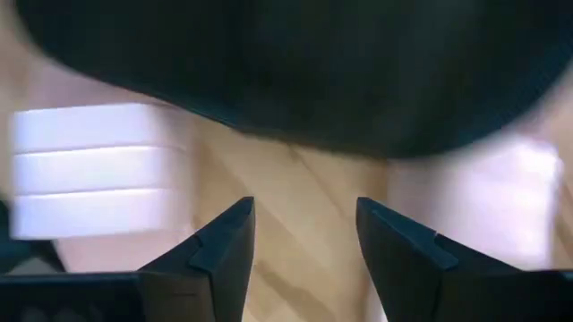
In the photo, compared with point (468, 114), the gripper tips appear lower.
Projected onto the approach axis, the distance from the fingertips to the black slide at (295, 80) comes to 9 cm.
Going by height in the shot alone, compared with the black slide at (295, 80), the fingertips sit lower.
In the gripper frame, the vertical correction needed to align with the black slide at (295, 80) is 4 cm up.
